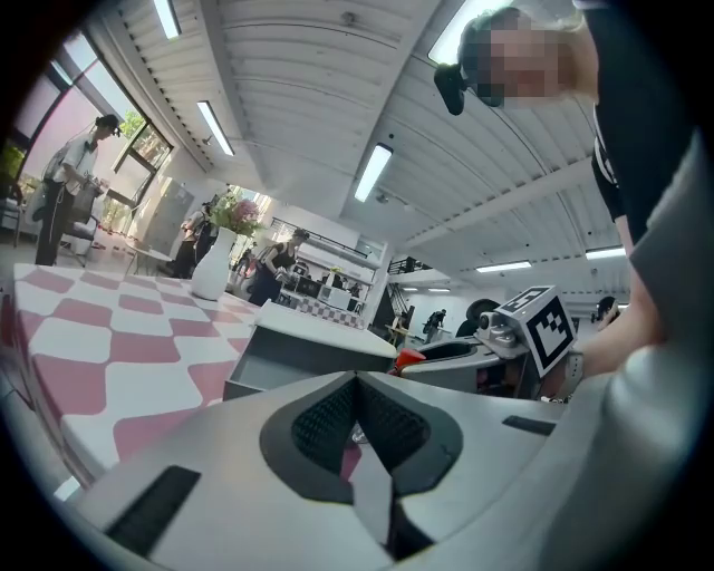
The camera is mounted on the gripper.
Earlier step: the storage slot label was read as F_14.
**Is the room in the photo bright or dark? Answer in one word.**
Bright

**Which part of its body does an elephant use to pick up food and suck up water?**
An elephant uses its trunk to pick up food and suck up water.

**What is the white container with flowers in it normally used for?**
Holding and displaying flowers

**Range to the point at (x=420, y=226) in meters? No need to be exact. Reply in plain English.**
3.6 meters or so.

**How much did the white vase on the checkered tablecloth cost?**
The photo doesn't show what the vase cost, so I can't tell.

**Judging by depth only, is the point at (x=407, y=358) nearer to the viewer than the box at (x=314, y=347)? Yes or no?**
Yes.

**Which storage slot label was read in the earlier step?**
F_14

**Is the point at (x=358, y=167) in front of the point at (x=339, y=184), as seen from the camera? Yes or no?**
Yes.

